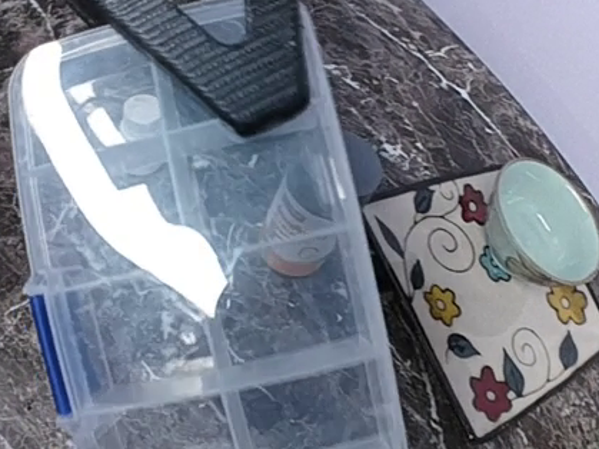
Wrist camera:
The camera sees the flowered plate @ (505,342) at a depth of 369 mm.
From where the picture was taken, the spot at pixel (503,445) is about 332 mm away.
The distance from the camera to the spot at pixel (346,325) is 89 mm.
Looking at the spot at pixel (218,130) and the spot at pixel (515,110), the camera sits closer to the spot at pixel (218,130).
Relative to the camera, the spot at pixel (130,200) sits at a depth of 88 mm.
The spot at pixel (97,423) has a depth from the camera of 85 mm.
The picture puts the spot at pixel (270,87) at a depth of 84 mm.
